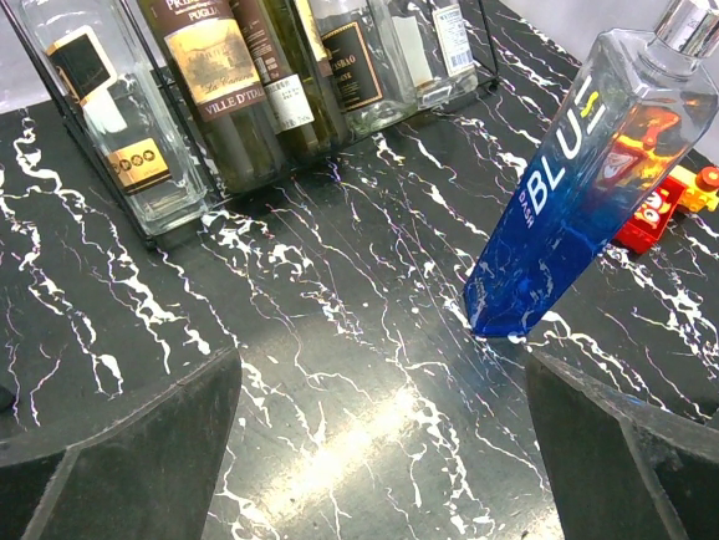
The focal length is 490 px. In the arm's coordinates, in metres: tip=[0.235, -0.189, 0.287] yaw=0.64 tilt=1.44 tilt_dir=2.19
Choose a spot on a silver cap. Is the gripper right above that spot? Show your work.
Silver cap: pixel (694, 25)
Where the gripper would land: (329, 510)
Offset right in the picture ≈ 0.141 m
Offset up in the picture ≈ 0.168 m
Picture right, in the arm's axes = (cos(yaw), sin(yaw)) = (cos(0.64), sin(0.64)) = (0.802, 0.597)
Picture up, in the arm's axes = (-sin(yaw), cos(yaw)) = (-0.597, 0.802)
Move = offset right · picture right + offset up · picture up = 0.141 · (0.802, 0.597) + 0.168 · (-0.597, 0.802) = (0.013, 0.219) m
Goal = tip + move = (0.235, -0.189) + (0.013, 0.219) = (0.248, 0.030) m
Length of the move = √(0.013² + 0.219²) = 0.219 m
Lined up (within 0.02 m)? 0.219 ≥ 0.02, so no
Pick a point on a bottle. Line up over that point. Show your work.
Bottle: pixel (642, 100)
Where the gripper would land: (329, 510)
Offset right in the picture ≈ 0.132 m
Offset up in the picture ≈ 0.155 m
Picture right, in the arm's axes = (cos(yaw), sin(yaw)) = (cos(0.64), sin(0.64)) = (0.802, 0.597)
Picture up, in the arm's axes = (-sin(yaw), cos(yaw)) = (-0.597, 0.802)
Move = offset right · picture right + offset up · picture up = 0.132 · (0.802, 0.597) + 0.155 · (-0.597, 0.802) = (0.013, 0.203) m
Goal = tip + move = (0.235, -0.189) + (0.013, 0.203) = (0.248, 0.014) m
Length of the move = √(0.013² + 0.203²) = 0.203 m
Already lined up (within 0.02 m)? 0.203 ≥ 0.02, so no
